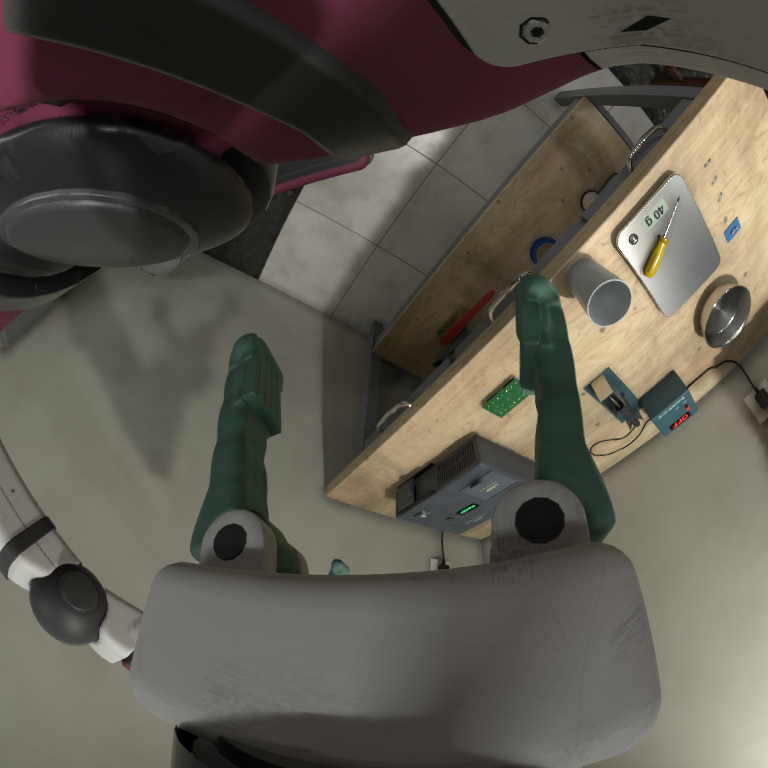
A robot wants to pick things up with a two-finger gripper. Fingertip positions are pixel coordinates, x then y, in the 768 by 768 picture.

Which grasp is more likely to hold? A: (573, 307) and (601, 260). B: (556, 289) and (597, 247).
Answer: A

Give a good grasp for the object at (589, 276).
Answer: [[570, 297], [609, 261]]

